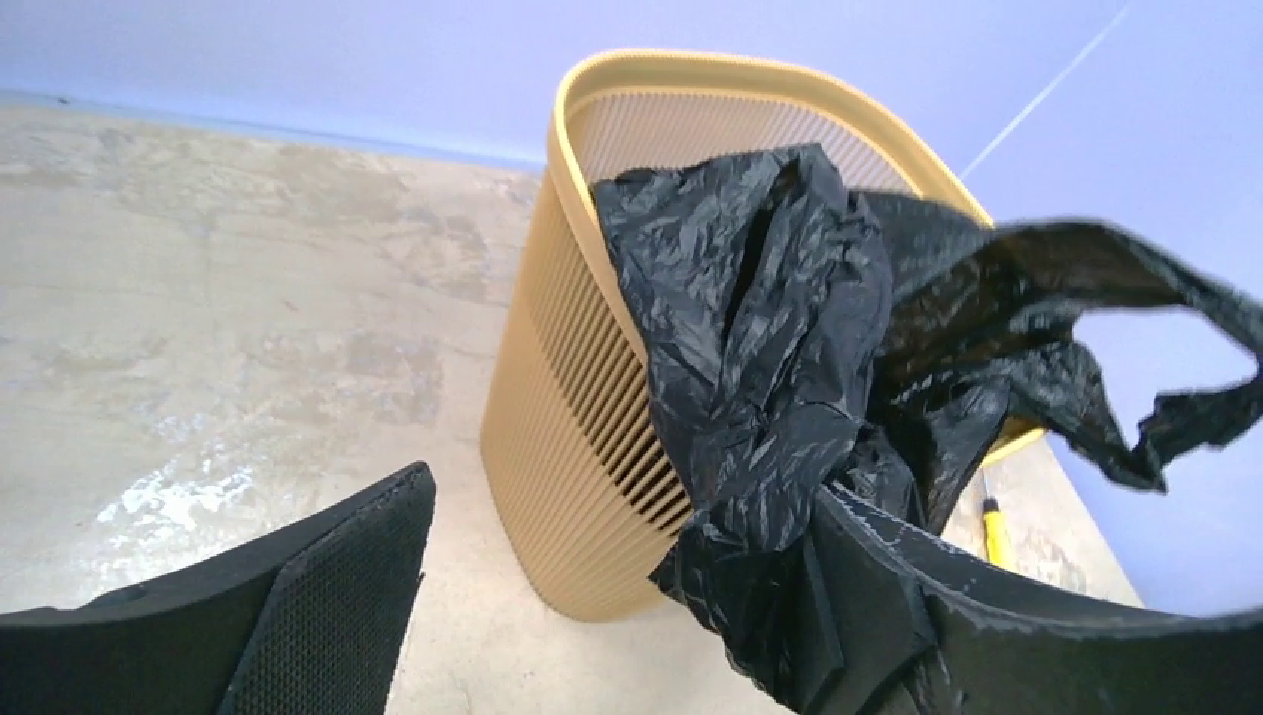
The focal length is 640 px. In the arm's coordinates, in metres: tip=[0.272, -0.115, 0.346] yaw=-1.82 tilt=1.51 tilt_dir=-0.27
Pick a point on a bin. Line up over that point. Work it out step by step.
Bin: pixel (656, 110)
Going straight down, the gripper lands at: (430, 713)
Error right in the image ≈ 0.036 m
Error up in the image ≈ 0.247 m
Image right, in the arm's axes = (cos(yaw), sin(yaw)) = (cos(-1.82), sin(-1.82)) = (-0.247, -0.969)
Image up, in the arm's axes = (-sin(yaw), cos(yaw)) = (0.969, -0.247)
Move = error right · image right + error up · image up = 0.036 · (-0.247, -0.969) + 0.247 · (0.969, -0.247) = (0.230, -0.096) m
Goal = tip + move = (0.272, -0.115) + (0.230, -0.096) = (0.502, -0.211) m
Length of the move = √(0.230² + (-0.096)²) = 0.249 m
Lined up before moving (within 0.02 m)? 0.249 ≥ 0.02, so no
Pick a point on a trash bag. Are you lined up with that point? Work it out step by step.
Trash bag: pixel (857, 321)
Going straight down, the gripper lands at: (430, 713)
Error right in the image ≈ 0.062 m
Error up in the image ≈ 0.045 m
Image right, in the arm's axes = (cos(yaw), sin(yaw)) = (cos(-1.82), sin(-1.82)) = (-0.247, -0.969)
Image up, in the arm's axes = (-sin(yaw), cos(yaw)) = (0.969, -0.247)
Move = error right · image right + error up · image up = 0.062 · (-0.247, -0.969) + 0.045 · (0.969, -0.247) = (0.028, -0.071) m
Goal = tip + move = (0.272, -0.115) + (0.028, -0.071) = (0.300, -0.186) m
Length of the move = √(0.028² + (-0.071)²) = 0.076 m
Lined up (within 0.02 m)? 0.076 ≥ 0.02, so no
